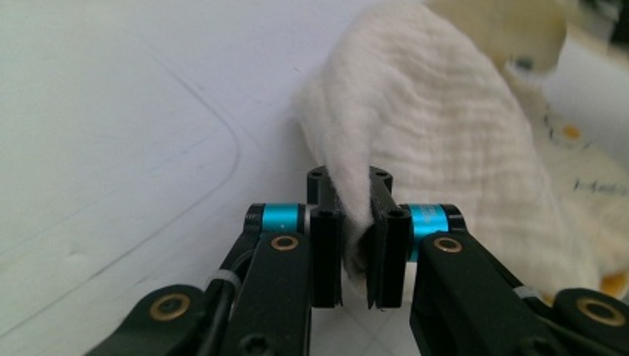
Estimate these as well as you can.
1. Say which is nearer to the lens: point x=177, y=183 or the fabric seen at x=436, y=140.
Point x=177, y=183
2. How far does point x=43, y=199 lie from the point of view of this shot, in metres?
0.116 metres
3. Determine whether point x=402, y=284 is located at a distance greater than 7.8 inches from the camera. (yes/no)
No
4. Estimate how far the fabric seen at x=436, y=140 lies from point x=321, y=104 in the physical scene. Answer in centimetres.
6.9 centimetres
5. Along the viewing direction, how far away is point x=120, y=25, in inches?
7.2 inches
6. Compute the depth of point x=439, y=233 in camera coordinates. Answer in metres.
0.076 metres
